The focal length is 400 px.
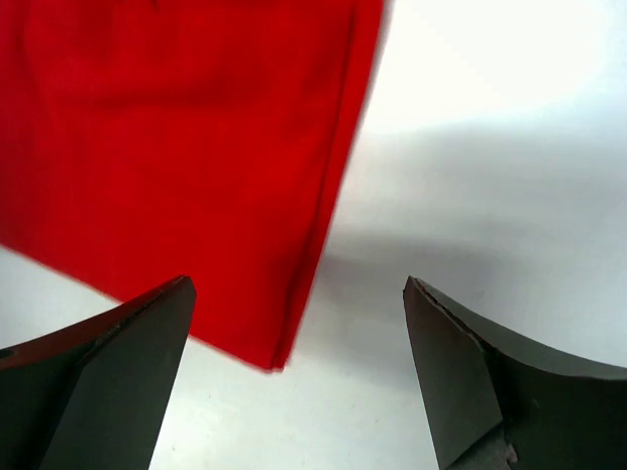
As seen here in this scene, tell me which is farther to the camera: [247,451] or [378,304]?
[247,451]

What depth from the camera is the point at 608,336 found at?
0.18 meters

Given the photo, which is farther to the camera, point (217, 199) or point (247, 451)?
point (247, 451)

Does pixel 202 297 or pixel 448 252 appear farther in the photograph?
pixel 202 297

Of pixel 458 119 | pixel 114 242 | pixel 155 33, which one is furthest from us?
pixel 114 242

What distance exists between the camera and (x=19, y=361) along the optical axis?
0.229 feet

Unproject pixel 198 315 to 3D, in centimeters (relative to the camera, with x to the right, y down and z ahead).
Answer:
(-7.4, 5.1, 25.2)

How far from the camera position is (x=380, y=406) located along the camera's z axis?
23.5 centimetres

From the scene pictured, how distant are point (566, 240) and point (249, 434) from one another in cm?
23.5

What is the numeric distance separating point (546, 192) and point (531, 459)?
13.8 cm

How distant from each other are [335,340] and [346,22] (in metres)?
0.17

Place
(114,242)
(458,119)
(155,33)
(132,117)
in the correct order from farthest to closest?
(114,242) → (132,117) → (155,33) → (458,119)

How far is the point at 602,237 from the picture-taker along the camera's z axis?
17.2cm

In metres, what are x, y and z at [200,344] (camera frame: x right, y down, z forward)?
(-0.077, 0.075, 0.268)

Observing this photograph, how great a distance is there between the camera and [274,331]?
23.6 centimetres

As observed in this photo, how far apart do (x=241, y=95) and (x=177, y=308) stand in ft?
0.39

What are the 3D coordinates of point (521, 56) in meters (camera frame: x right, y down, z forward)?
(0.086, -0.074, 0.163)

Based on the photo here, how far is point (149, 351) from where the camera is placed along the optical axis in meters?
0.11

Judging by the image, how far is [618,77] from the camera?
155 millimetres

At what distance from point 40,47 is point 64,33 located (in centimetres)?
2.3

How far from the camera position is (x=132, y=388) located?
3.96 inches

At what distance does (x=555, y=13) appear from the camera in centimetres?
15.6
